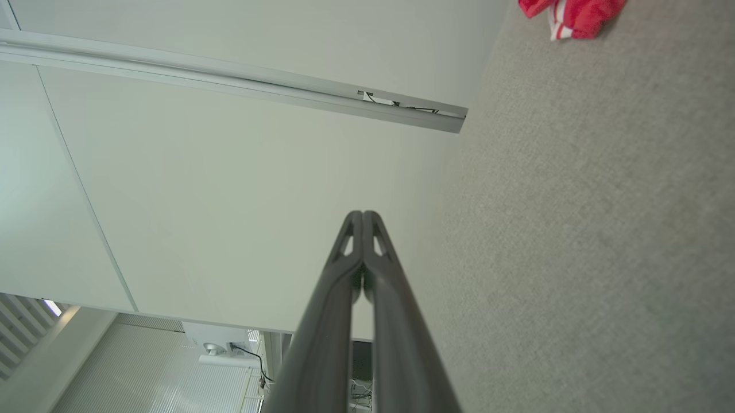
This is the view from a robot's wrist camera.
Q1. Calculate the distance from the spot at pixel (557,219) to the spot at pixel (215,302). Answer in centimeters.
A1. 123.3

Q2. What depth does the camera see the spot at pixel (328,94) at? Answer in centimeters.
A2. 64.8

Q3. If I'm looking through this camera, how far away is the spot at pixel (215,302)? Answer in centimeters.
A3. 110.3

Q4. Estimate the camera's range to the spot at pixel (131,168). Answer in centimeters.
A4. 74.8

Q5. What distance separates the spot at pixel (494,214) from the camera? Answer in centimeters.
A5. 25.0

